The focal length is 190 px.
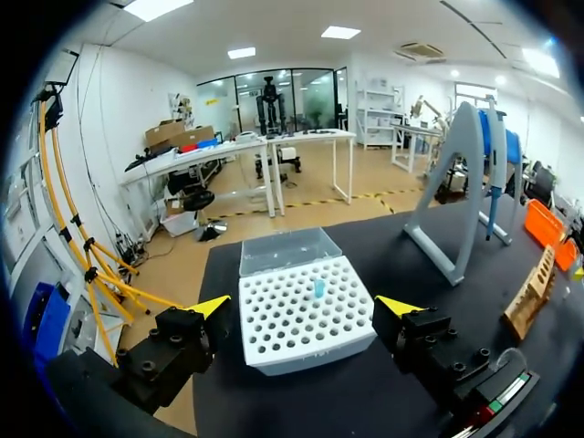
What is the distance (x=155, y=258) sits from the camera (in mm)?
1458

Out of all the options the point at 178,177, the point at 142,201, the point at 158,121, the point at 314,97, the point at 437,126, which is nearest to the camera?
the point at 178,177

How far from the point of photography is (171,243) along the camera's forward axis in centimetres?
164.9

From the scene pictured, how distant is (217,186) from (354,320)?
3045 mm

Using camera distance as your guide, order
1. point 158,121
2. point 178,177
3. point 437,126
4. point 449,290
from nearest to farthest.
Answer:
point 449,290 < point 178,177 < point 158,121 < point 437,126

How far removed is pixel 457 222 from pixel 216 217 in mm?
2102

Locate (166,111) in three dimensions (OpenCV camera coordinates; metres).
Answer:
(-2.490, -2.151, 2.414)

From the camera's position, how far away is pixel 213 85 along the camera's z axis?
389.6 cm

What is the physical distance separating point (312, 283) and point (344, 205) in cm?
188.1

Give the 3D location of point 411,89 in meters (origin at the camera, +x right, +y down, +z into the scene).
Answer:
(2.865, -3.658, 3.512)

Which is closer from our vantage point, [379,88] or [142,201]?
[142,201]

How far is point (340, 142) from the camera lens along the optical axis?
4.65m

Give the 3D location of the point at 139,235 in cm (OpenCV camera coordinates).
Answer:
(-196.7, 8.6, 172.8)

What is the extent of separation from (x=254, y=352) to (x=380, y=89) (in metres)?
5.20

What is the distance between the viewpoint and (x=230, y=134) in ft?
15.88

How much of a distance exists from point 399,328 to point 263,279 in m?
0.16

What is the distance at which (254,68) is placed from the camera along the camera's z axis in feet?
12.58

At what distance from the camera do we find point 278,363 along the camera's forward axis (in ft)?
0.47

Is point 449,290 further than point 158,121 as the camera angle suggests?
No

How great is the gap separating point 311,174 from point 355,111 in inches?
104.01

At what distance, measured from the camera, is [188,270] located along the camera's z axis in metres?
1.34

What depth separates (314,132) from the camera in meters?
1.70

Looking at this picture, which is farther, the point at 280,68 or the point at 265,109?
the point at 280,68
